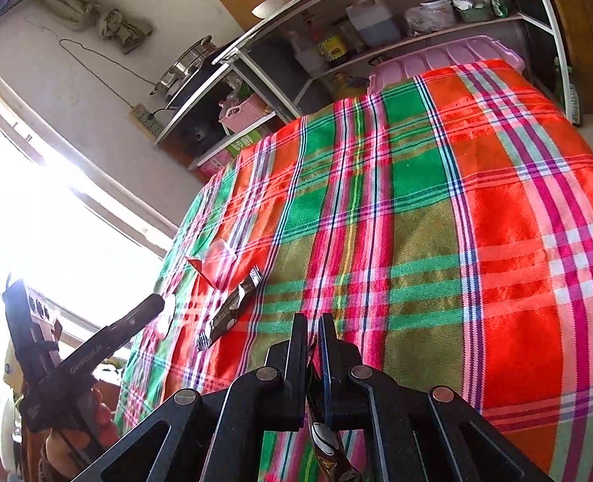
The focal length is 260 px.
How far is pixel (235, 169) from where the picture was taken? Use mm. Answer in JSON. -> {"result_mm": 412}
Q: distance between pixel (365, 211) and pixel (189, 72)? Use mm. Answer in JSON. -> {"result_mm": 1075}
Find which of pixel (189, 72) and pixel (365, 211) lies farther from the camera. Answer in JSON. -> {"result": "pixel (189, 72)"}
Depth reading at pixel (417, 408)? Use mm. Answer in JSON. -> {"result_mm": 59}
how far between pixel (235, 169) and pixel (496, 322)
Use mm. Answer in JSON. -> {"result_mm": 405}
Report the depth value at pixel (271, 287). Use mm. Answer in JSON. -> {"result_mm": 211}
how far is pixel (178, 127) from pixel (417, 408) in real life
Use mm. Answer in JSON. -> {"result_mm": 1485}
